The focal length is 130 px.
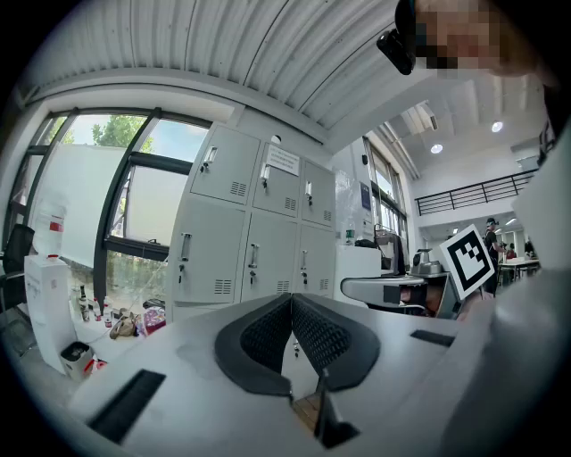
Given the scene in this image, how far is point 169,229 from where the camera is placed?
0.999 metres

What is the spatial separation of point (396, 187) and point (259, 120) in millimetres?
5447

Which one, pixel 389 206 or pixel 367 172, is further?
pixel 389 206

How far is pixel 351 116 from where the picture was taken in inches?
49.93

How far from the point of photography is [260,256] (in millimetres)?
621

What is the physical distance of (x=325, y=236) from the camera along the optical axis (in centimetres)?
84.8

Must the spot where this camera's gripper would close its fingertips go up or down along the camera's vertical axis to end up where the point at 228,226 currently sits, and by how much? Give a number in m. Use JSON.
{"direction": "up", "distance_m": 0.063}

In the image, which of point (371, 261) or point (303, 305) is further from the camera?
point (371, 261)

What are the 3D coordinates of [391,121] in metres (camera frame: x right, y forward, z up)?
(3.127, 2.838, 3.231)

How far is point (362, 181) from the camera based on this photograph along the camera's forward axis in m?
2.110

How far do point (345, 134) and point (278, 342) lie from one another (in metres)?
1.966

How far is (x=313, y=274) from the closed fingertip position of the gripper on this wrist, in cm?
70.3

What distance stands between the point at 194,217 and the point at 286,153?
2.095 ft

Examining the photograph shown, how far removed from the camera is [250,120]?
118.7 cm

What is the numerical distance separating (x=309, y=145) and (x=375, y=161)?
3.325 metres

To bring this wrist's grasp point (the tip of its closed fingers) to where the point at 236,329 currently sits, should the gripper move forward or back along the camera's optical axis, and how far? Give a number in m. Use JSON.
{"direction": "back", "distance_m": 0.053}

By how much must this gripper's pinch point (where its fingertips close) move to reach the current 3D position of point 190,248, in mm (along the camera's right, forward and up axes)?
(-388, 351, -25)

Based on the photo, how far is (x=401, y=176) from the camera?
4470 mm

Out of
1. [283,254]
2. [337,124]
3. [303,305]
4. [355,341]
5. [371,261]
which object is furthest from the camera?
[337,124]

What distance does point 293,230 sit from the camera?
733 millimetres

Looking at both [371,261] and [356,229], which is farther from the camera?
[356,229]

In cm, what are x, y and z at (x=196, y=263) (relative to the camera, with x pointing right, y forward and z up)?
(-36.0, 46.8, -14.0)

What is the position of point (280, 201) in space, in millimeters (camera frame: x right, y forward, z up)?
(-38, 718, 147)

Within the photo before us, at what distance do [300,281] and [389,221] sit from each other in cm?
387.0

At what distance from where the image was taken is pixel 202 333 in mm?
50

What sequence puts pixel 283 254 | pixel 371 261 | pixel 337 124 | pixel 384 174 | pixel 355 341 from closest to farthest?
pixel 355 341, pixel 283 254, pixel 371 261, pixel 337 124, pixel 384 174

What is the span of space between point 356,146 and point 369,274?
246.2cm
